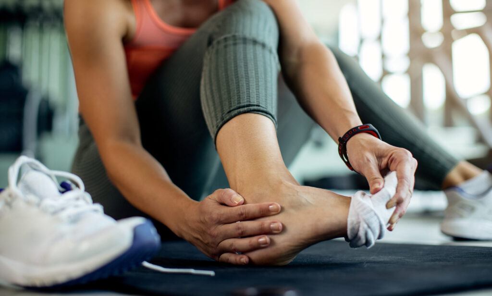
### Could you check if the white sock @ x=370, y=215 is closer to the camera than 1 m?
yes

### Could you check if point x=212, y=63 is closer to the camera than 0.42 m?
no

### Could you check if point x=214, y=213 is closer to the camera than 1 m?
yes

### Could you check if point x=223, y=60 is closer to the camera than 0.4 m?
no

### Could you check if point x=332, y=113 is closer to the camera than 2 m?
yes

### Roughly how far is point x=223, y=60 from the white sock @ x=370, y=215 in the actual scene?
34.2 cm

